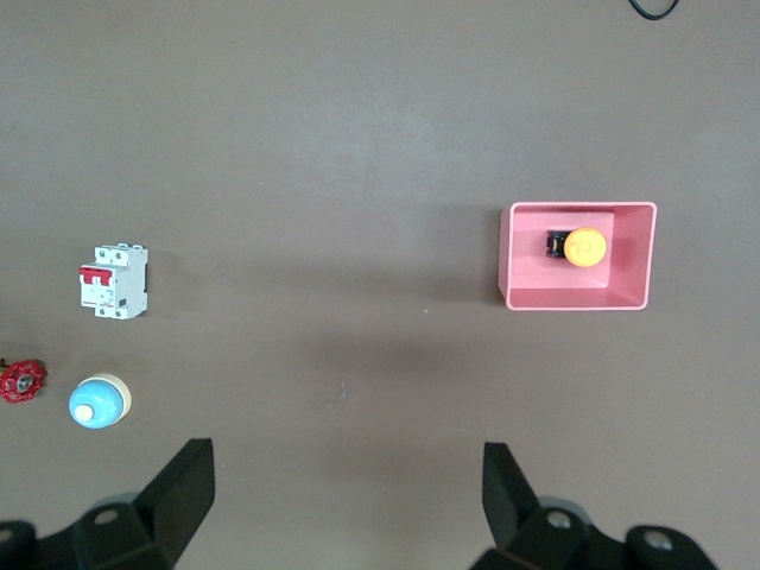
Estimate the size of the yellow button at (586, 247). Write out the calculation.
True size: about 4.0 cm
Edge pixels: (564, 247), (606, 247)
Apparent size = 606 - 564 = 42 px
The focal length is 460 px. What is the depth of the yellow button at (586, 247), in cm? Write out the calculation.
Distance = focal length * true size / apparent size = 460 * 4.0 / 42 = 43.8 cm
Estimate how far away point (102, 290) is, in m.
0.474
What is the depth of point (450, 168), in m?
0.511
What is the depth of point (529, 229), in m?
0.523
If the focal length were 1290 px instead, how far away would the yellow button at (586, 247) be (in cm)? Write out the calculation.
Distance = focal length * true size / apparent size = 1290 * 4.0 / 42 = 122.9 cm
